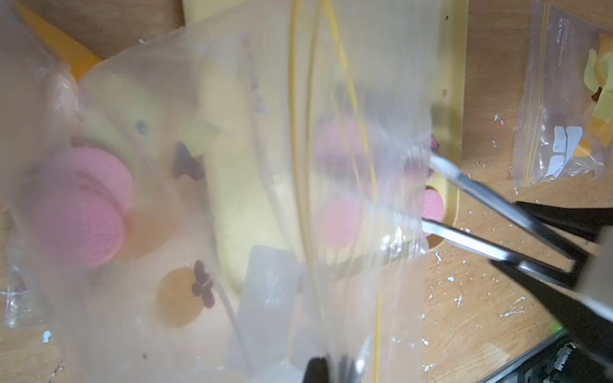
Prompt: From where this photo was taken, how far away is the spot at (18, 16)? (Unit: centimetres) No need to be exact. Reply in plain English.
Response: Relative to the camera, the spot at (18, 16) sits at a depth of 16 centimetres.

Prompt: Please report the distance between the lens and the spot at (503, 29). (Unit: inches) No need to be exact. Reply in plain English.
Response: The spot at (503, 29) has a depth from the camera of 12 inches.

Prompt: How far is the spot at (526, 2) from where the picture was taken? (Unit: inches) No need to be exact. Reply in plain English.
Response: From the lens, the spot at (526, 2) is about 13 inches away.

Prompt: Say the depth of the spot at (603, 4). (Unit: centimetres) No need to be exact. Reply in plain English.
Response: Relative to the camera, the spot at (603, 4) sits at a depth of 38 centimetres.

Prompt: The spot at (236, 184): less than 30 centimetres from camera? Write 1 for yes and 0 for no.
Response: 1

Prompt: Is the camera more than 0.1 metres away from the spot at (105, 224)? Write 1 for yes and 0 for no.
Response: 1

